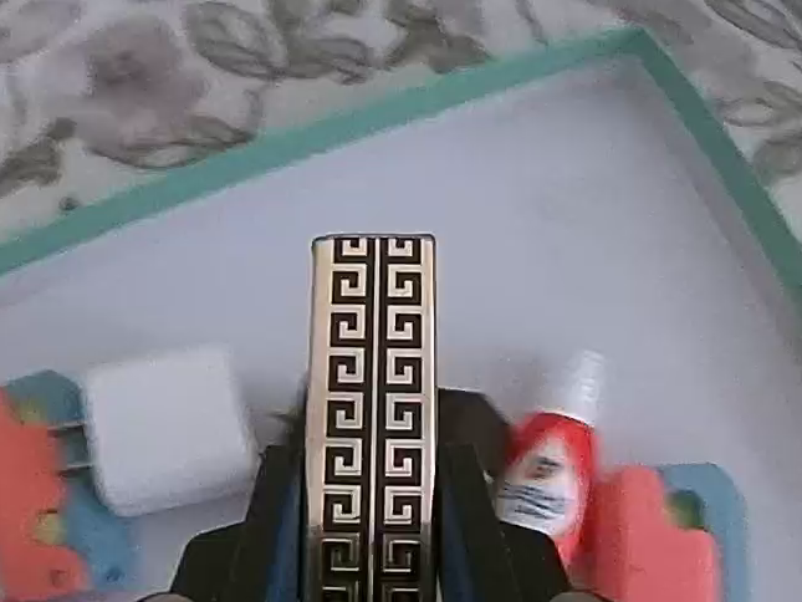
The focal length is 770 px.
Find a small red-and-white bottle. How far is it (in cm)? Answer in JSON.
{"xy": [552, 449], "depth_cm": 18.6}
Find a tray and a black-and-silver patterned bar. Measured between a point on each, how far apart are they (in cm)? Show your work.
Tray: pixel (248, 163), depth ≈ 23.9 cm
Black-and-silver patterned bar: pixel (372, 362), depth ≈ 11.7 cm
Gap across the image ≈ 6.0 cm
Depth gap = 23.9 − 11.7 = 12.2 cm
Total distance = √(gap across the image² + depth gap²) = √(6.0² + 12.2²) = 13.6 cm
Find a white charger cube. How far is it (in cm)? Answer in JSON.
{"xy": [167, 430], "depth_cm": 19.3}
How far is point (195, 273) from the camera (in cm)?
24.7
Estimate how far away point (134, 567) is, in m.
0.20
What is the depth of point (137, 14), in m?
0.32
